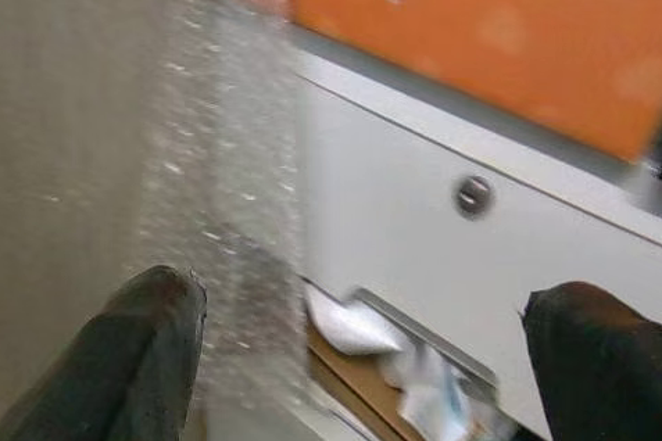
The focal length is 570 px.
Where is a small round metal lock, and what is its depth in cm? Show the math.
Position in the image: (473, 197)
Opposite edges: (464, 179), (482, 214)
Apparent size = sqrt((482 - 464)^2 + (214 - 179)^2) = 39 px
Physical size: about 2.0 cm
Distance = focal length * physical size / apparent size = 570 * 2.0 / 39 = 29.2 cm
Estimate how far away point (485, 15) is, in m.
0.237
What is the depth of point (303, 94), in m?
0.310
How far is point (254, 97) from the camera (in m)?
0.317
